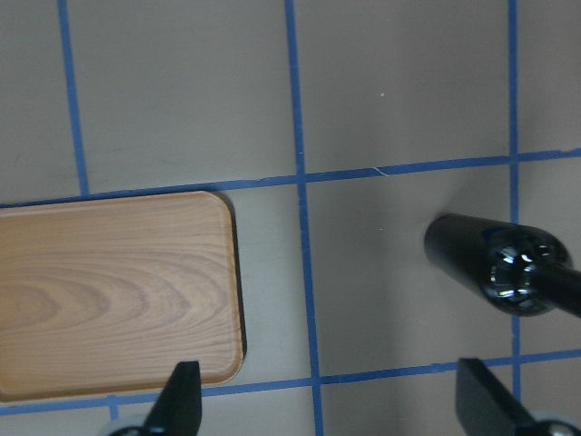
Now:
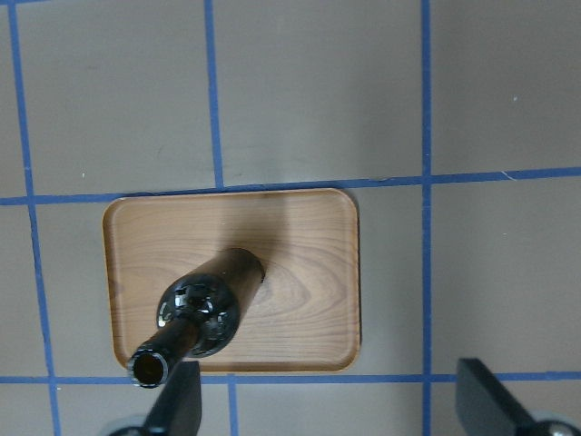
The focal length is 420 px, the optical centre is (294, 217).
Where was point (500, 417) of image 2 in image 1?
on the gripper
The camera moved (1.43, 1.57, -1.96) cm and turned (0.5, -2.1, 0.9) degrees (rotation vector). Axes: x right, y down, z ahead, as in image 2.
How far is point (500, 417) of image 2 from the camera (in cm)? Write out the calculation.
Same point in image 1: it moves with the camera, so can't triangulate
Estimated depth ≈ 11.5 cm
